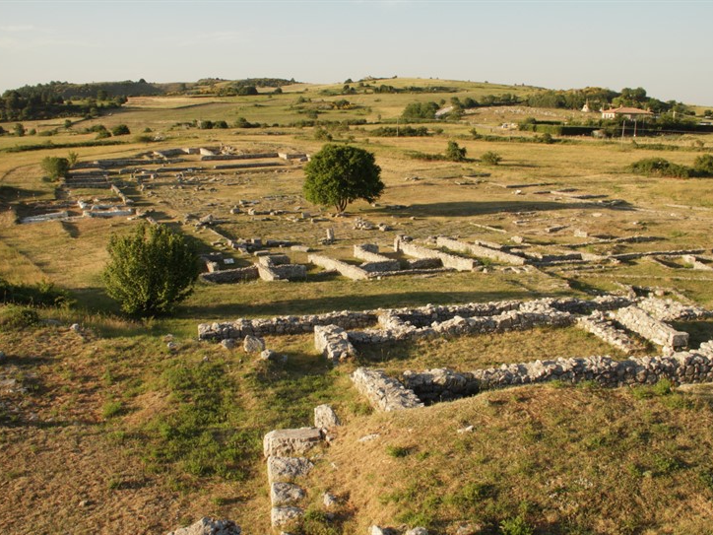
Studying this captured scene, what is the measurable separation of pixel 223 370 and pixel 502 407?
224 inches

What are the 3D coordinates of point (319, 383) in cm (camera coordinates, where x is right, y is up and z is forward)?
(-70, -220, 1141)

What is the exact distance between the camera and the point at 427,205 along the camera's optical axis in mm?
41662

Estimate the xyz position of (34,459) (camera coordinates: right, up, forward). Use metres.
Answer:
(-4.66, -2.79, 8.86)

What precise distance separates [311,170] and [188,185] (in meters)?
17.0

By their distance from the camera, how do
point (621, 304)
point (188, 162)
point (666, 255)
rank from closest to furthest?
1. point (621, 304)
2. point (666, 255)
3. point (188, 162)

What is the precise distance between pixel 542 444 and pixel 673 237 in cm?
2607

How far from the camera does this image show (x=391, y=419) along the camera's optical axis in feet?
29.1

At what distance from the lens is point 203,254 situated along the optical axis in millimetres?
26945

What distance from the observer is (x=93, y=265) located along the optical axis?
25.8m

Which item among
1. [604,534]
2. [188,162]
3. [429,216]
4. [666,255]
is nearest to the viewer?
[604,534]

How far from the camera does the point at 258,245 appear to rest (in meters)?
29.9

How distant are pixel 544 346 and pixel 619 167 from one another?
50439 mm

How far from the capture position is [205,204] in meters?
42.9

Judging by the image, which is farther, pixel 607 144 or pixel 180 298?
pixel 607 144

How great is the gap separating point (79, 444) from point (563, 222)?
30.7 meters

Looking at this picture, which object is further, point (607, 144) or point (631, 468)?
point (607, 144)

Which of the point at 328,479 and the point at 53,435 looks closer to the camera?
the point at 328,479

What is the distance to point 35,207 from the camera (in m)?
41.2

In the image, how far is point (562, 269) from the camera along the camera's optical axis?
23398mm

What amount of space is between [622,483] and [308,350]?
7.55 metres

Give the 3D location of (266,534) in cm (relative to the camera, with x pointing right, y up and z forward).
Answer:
(-106, -315, 714)

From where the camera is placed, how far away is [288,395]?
11.0 meters
